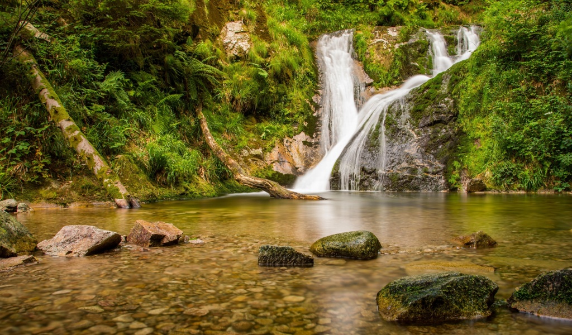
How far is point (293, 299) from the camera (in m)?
1.947
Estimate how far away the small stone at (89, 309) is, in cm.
177.8
